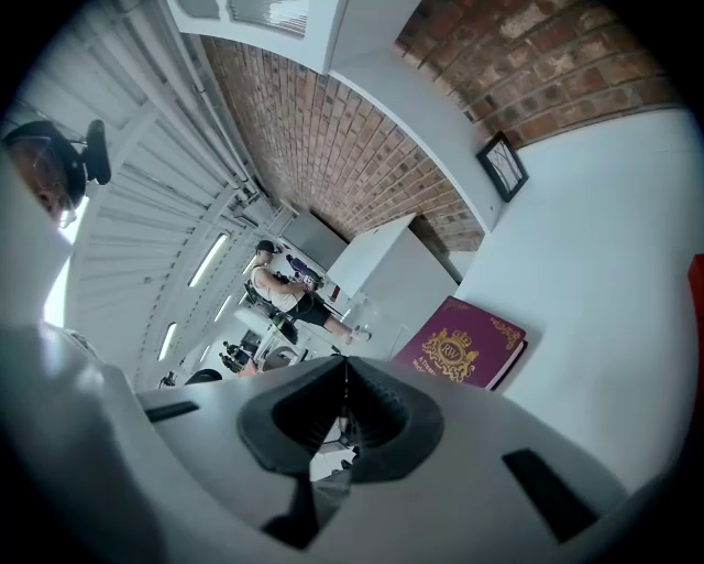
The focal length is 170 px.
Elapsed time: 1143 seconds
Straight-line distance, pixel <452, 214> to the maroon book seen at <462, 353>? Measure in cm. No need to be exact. Best guess: 77 cm.
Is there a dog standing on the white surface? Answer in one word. No
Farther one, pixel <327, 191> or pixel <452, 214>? Probably pixel <327, 191>.
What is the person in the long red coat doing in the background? The person in the background isn't wearing a long red coat, but a light sleeveless top and dark shorts.
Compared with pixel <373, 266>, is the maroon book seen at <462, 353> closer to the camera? yes
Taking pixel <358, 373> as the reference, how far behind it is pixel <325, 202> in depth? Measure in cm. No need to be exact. About 163 cm.
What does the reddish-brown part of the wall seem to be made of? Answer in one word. Brick
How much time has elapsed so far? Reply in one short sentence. The elapsed time is 1143 seconds.
